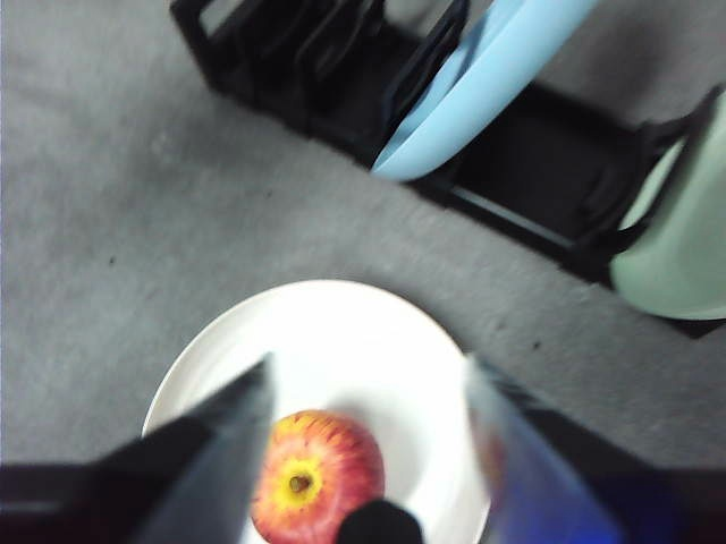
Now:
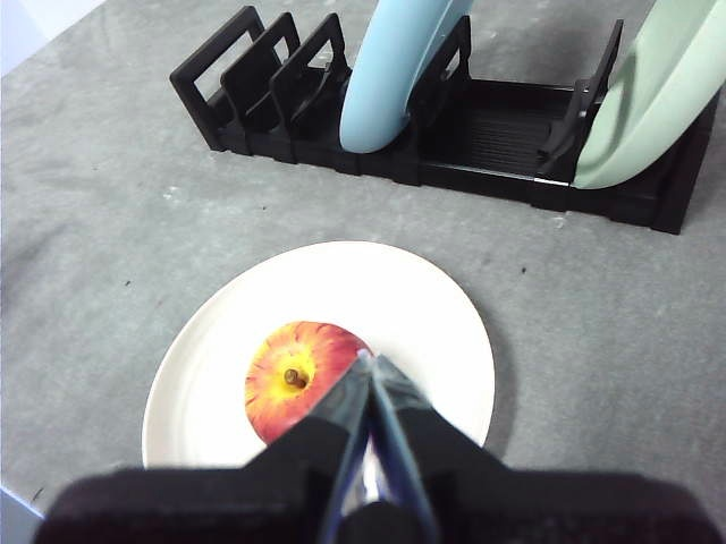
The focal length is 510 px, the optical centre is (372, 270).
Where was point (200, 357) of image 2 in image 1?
[195, 386]
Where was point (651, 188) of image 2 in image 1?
hidden
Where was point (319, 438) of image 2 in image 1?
on the gripper
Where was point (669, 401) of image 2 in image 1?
hidden
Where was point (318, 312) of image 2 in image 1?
[320, 350]
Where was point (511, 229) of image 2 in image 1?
[532, 291]
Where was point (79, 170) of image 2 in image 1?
[49, 81]
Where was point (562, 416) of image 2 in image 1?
hidden
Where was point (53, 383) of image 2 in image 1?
[35, 371]
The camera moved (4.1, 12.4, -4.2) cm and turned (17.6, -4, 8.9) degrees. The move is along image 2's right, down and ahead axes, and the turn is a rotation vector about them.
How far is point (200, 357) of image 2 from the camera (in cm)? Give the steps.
In image 1: (195, 386)
Lens distortion: small
Without the rotation = (195, 386) rotated by (-17.6, 4, -8.9) degrees = (248, 592)
Parallax in y = 592 - 357 = 235 px
Pixels from centre = 592 - 270 = 322 px
Depth = (focal length · move down - pixels from centre · move ahead) / parallax = (510 · 12.4 - 322 · (-4.2)) / 235 = (6324 - (-1352.4)) / 235 = 7676.4 / 235 = 32.7 cm
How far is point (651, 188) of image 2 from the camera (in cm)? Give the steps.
In image 1: hidden, so can't triangulate
Depth ≈ 31.2 cm
